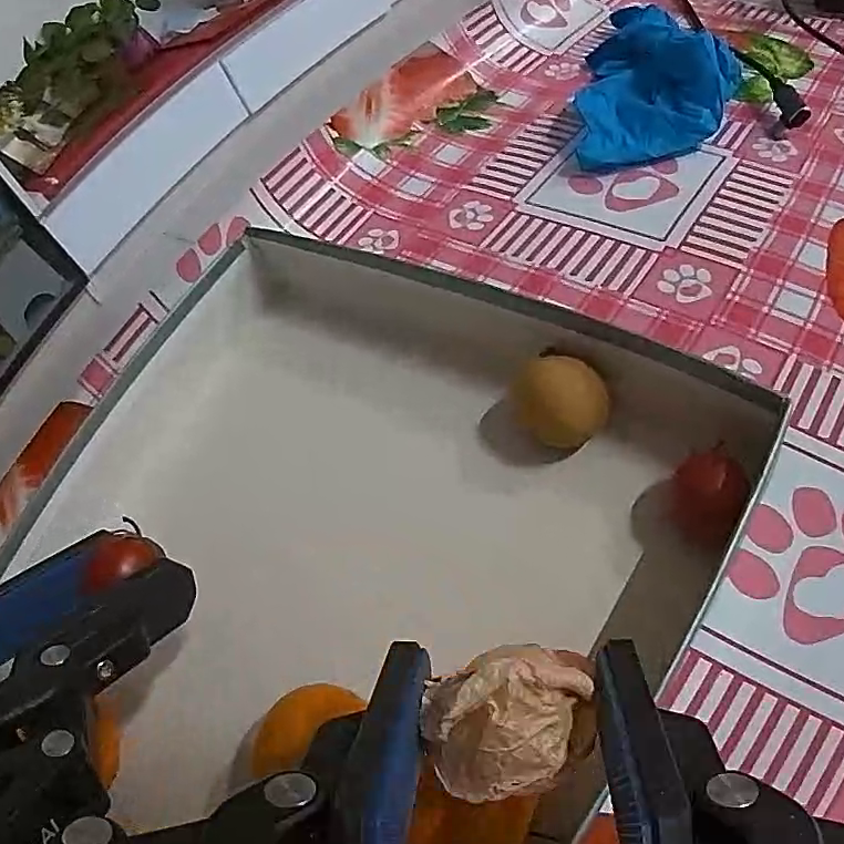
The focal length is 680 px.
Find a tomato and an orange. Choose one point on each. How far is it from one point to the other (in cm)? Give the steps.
Tomato: pixel (711, 490), depth ≈ 16.6 cm
Orange: pixel (286, 730), depth ≈ 14.5 cm
Offset across the image ≈ 11.6 cm
Depth offset = 16.6 - 14.5 = 2.1 cm
Total distance = √(offset across the image² + depth offset²) = √(11.6² + 2.1²) = 11.8 cm
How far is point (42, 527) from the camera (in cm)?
20.6
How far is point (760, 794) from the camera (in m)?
0.078
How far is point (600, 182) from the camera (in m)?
0.264
